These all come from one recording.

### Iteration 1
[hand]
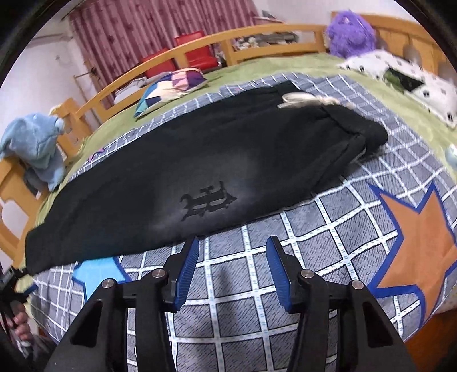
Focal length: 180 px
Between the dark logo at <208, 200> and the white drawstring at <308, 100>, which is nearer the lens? It's the dark logo.
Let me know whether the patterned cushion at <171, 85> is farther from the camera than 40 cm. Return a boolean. True
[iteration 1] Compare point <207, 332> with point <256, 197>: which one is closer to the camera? I'd say point <207, 332>.
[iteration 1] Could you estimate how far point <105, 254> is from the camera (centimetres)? It's 19 cm away.

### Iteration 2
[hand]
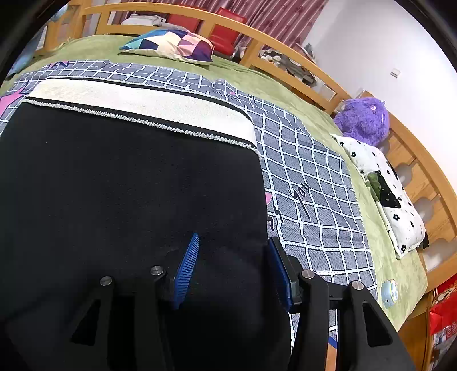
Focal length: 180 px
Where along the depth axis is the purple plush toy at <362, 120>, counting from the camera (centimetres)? Close to 75 cm.
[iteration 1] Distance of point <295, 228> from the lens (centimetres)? 16 cm from the camera.
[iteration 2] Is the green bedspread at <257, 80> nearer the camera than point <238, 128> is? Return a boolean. False

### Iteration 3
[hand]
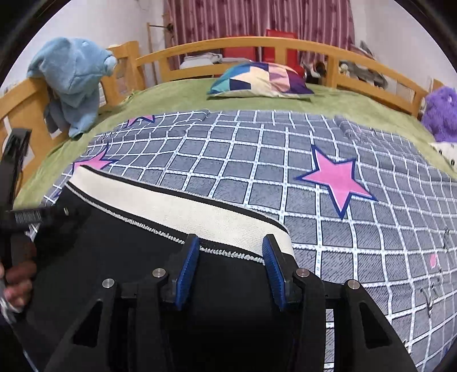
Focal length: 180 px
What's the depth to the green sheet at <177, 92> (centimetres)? Its depth is about 67 cm.
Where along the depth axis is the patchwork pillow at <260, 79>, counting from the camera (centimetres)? The depth is 50 cm.
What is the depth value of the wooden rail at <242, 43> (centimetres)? It's 62 cm away.

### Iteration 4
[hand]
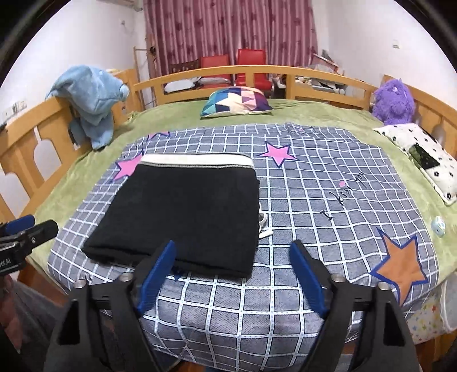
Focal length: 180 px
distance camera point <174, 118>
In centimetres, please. Its depth is about 87 cm.
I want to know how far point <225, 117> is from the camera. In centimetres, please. About 81 cm.
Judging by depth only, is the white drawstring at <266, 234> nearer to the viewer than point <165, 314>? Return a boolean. False
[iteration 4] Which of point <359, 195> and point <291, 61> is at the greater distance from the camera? Point <291, 61> is farther.
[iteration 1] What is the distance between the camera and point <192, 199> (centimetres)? 21 cm, roughly.
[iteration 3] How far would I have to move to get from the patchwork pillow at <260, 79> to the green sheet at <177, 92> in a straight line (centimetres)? approx 39 cm
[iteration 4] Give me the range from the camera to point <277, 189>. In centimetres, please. Estimated at 39 cm.
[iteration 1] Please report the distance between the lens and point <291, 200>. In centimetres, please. Somewhere near 18 cm.
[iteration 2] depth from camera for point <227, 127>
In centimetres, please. About 14 cm.
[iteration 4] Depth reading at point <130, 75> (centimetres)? 91 cm.
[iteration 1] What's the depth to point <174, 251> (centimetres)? Around 18 cm.
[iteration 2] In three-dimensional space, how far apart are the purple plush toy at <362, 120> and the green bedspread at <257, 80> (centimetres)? The distance is about 66 cm.
